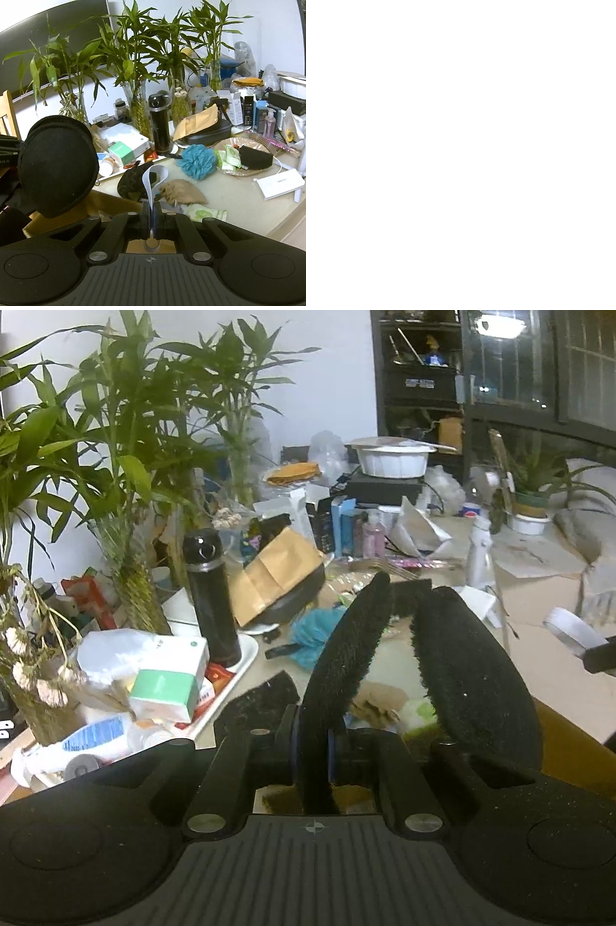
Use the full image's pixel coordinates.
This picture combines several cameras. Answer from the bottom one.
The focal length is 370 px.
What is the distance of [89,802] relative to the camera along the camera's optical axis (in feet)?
0.185

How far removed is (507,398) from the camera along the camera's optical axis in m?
1.720

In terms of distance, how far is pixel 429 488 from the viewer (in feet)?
3.920

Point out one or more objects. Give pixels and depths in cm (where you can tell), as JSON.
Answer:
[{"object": "white tray", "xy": [247, 653], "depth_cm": 65.7}, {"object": "black padded earmuff", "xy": [416, 667]}, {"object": "band", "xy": [574, 636]}]

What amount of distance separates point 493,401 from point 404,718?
7.238 feet

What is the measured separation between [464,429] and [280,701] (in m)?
1.391

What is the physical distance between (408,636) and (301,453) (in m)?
1.166

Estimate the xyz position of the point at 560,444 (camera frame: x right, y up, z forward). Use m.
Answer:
(1.472, 1.036, 1.600)

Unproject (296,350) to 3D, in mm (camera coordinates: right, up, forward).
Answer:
(-54, 1164, 1285)

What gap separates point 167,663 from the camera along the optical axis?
1.685ft

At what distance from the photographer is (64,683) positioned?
26.1 cm

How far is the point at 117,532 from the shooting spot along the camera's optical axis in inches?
20.61

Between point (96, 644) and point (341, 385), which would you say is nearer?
point (96, 644)

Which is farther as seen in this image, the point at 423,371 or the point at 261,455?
the point at 261,455

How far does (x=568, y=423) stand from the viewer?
1.518 metres

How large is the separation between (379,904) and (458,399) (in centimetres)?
157.5

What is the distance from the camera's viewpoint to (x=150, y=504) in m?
0.552

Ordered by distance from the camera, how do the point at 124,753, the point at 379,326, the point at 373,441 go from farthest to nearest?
1. the point at 379,326
2. the point at 373,441
3. the point at 124,753
